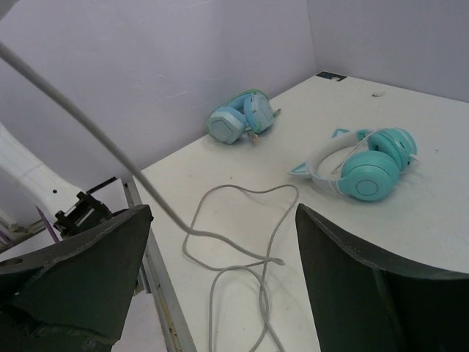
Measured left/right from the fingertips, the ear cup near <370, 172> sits 21 cm to the right.
